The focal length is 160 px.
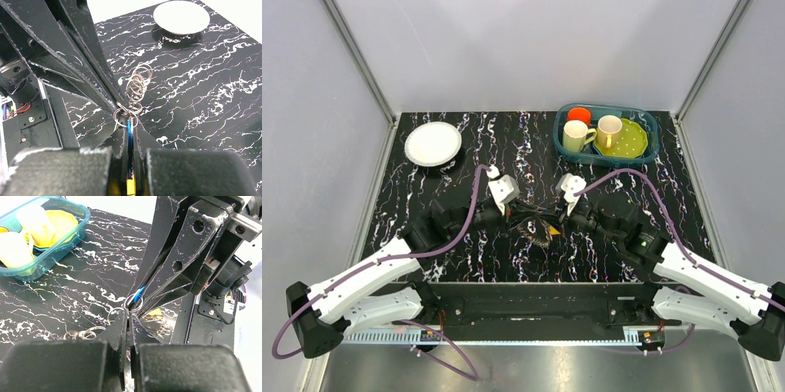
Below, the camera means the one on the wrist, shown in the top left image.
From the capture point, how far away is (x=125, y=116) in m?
0.130

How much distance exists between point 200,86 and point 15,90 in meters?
0.498

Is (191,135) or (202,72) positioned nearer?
(191,135)

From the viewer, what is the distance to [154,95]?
46.6cm

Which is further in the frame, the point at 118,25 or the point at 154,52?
the point at 118,25

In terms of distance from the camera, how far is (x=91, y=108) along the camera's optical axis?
448 millimetres

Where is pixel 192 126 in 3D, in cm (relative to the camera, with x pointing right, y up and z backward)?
(15.6, -7.0, -41.5)

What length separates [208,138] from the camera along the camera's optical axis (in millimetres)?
399

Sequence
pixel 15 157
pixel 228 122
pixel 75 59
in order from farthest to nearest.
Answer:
pixel 228 122
pixel 75 59
pixel 15 157

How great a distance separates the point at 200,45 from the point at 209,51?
43mm

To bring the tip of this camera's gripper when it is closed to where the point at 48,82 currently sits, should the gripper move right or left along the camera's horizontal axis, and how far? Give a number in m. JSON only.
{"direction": "left", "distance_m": 0.070}

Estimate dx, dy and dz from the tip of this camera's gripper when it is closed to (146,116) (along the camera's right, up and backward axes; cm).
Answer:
(3.9, -2.6, -28.2)

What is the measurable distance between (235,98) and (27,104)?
23.30 inches

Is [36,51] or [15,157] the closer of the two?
[15,157]

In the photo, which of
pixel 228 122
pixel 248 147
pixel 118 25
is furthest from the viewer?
pixel 118 25

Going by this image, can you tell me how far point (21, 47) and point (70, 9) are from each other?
45mm

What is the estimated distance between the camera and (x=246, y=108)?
0.441 meters

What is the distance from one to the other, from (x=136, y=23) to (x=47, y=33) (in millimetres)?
622

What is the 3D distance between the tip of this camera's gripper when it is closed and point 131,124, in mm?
33

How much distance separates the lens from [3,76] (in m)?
0.341

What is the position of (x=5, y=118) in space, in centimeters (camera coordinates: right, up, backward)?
(-34.8, -5.2, -43.5)

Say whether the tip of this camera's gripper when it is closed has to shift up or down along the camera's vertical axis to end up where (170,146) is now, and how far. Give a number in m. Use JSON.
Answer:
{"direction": "down", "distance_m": 0.096}

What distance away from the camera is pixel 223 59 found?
0.536 meters

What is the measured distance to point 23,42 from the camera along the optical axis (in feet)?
0.352

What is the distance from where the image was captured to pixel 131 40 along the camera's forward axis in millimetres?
589

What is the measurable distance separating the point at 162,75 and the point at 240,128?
25.7cm

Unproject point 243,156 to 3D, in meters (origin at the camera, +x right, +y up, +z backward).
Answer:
(0.023, -0.012, -0.033)
